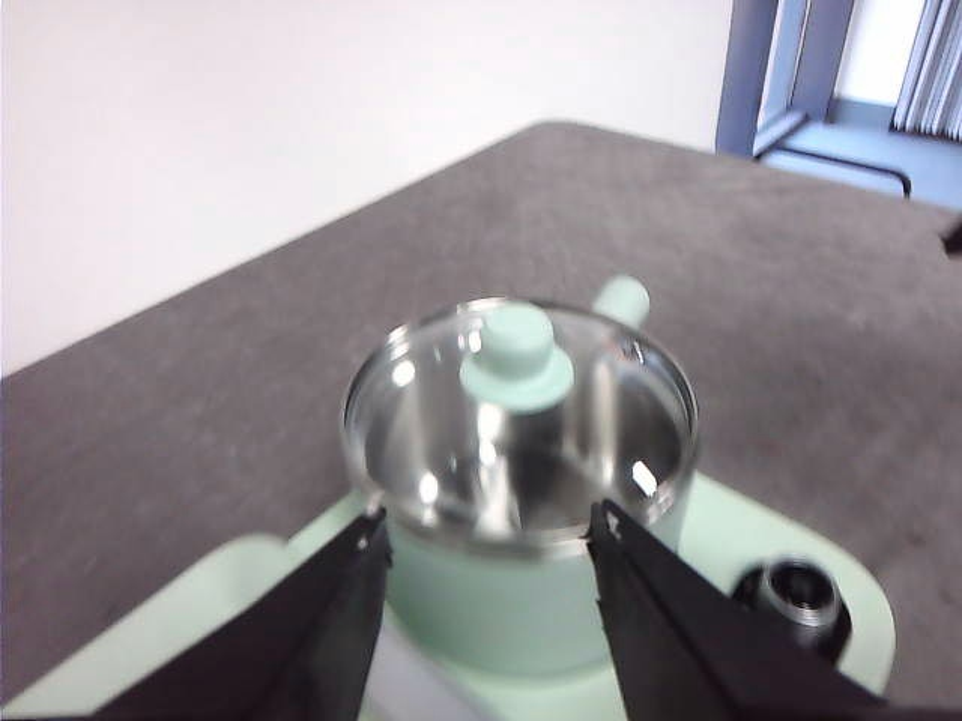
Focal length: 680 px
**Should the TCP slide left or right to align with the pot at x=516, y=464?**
Right

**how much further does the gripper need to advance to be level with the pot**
7.7 inches

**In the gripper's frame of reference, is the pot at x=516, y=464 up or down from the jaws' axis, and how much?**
3.8 inches down

